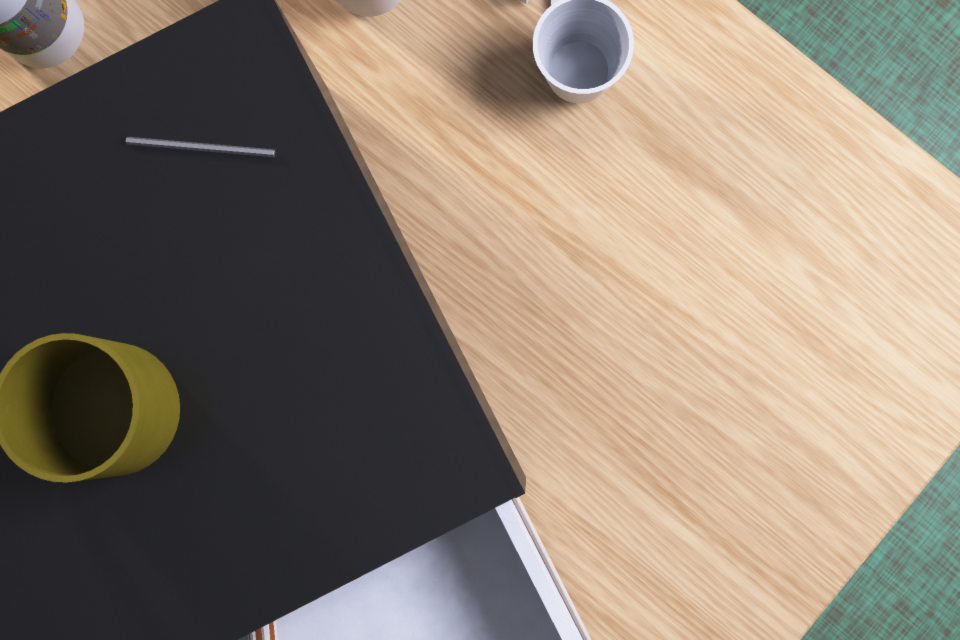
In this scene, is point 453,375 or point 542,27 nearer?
point 453,375

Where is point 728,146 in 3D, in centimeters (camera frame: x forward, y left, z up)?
(107.0, -17.4, 12.2)

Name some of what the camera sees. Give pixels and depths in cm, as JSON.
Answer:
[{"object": "cup", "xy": [582, 47], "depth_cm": 107.4}]

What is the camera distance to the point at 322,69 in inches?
42.62

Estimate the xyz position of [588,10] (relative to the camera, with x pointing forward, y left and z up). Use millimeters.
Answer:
(1020, -73, 207)

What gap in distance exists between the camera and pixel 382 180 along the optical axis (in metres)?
1.08

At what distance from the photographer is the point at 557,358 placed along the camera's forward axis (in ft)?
3.49

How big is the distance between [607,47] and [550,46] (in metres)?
0.04

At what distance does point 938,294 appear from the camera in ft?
3.47

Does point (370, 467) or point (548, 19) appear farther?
point (548, 19)

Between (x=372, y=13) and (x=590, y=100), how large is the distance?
0.541ft

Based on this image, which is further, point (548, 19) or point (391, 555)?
point (548, 19)

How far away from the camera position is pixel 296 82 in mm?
825

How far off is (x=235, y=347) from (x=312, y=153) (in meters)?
0.11

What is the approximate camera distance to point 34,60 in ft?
3.50

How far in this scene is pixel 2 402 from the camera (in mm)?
737

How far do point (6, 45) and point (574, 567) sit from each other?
0.52m

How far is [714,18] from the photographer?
3.531 ft
